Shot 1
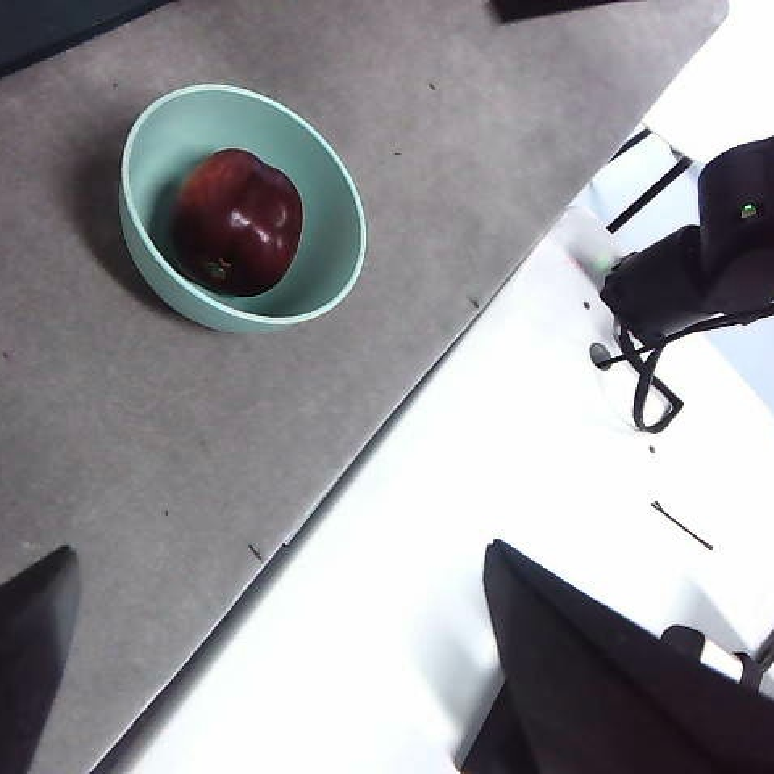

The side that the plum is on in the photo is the left.
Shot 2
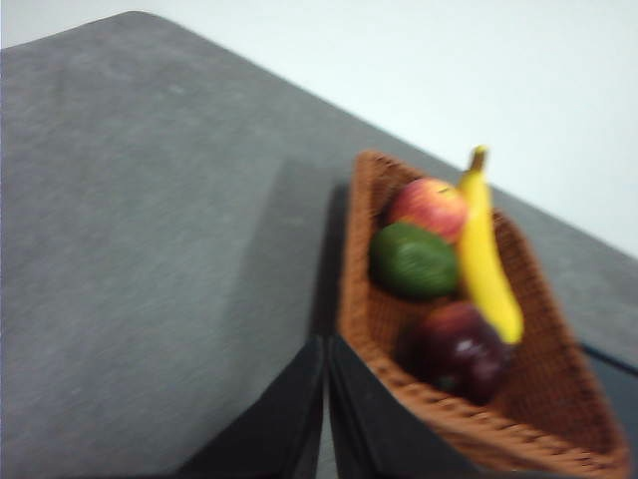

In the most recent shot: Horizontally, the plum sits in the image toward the right.
